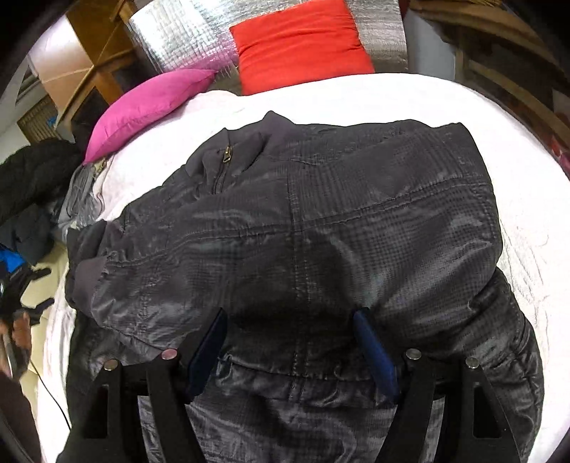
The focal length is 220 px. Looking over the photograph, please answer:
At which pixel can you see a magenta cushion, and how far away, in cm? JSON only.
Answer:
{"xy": [142, 107], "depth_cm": 34.6}

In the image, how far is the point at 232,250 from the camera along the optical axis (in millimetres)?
145

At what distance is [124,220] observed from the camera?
0.884ft

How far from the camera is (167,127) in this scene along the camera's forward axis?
15.91 inches

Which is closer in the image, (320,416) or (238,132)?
(320,416)

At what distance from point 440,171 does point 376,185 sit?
4.7 cm

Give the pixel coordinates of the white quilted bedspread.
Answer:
[498, 117]

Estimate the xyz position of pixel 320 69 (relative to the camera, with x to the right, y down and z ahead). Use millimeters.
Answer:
(85, -489, 434)

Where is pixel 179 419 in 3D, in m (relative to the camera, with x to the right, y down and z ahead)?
(-0.031, 0.048, 0.043)

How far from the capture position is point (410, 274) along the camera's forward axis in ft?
0.342

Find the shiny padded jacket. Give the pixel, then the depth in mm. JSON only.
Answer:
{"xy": [321, 232], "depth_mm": 139}

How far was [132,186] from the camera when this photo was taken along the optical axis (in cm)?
45.6

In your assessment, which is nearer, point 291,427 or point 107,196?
point 291,427

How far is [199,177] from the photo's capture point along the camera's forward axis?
0.256 m

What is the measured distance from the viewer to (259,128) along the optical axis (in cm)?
27.6

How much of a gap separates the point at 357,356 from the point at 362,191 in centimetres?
10.5

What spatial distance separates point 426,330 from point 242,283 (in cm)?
10.8

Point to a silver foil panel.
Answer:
(177, 31)

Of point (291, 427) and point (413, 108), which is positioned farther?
point (413, 108)

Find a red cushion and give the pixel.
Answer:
(299, 43)

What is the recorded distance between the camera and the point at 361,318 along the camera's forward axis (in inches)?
3.81
